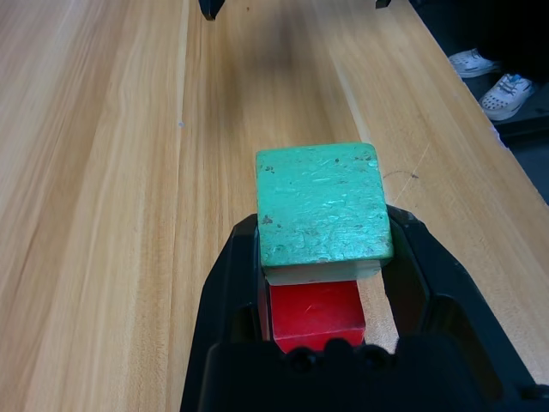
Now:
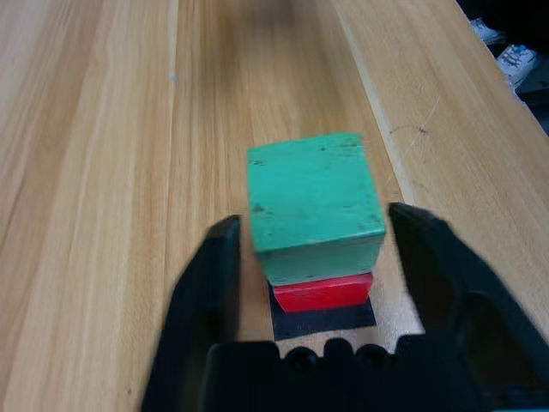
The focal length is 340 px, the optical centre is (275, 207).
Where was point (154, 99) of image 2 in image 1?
[162, 144]
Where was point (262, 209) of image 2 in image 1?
moved
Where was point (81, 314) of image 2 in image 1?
[91, 355]
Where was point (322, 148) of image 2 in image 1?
moved
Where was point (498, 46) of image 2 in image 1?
[494, 75]
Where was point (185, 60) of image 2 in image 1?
[192, 106]
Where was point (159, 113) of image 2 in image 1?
[167, 158]
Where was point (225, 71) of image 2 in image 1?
[228, 117]
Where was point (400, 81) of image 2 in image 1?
[392, 128]
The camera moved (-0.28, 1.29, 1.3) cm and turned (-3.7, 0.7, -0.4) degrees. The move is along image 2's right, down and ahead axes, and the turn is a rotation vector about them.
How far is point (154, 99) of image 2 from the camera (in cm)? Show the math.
Same point in image 1: (162, 144)
Lens distortion: small
Without the rotation = (162, 144) rotated by (3.7, -0.7, 0.4) degrees = (156, 120)
Shift in y = 120 − 99 = 21 px
Pixels from centre = 120 − 207 = -87 px
Depth = (focal length × move down − pixels from centre × move ahead) ÷ shift = (340 × 1.29 − (-87) × 1.3) ÷ 21 = (438.6 − (-113.1)) ÷ 21 = 551.7 ÷ 21 = 26.3 cm
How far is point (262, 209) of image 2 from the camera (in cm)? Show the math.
Same point in image 1: it moved, so can't triangulate
Depth ≈ 11.0 cm
